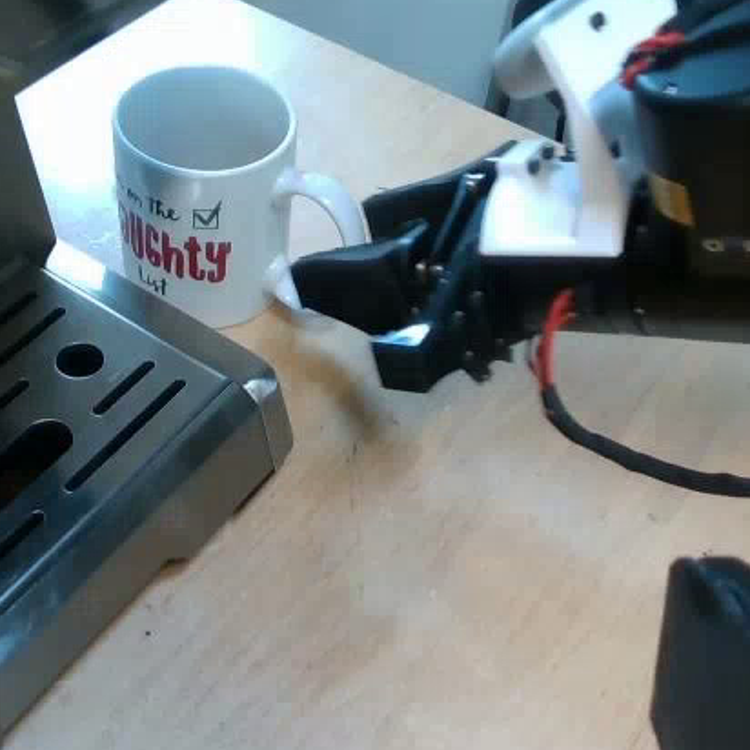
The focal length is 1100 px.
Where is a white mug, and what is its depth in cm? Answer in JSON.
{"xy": [210, 181], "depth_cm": 45.7}
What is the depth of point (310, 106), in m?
0.652
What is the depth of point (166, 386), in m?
0.428
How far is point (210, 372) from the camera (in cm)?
43.4
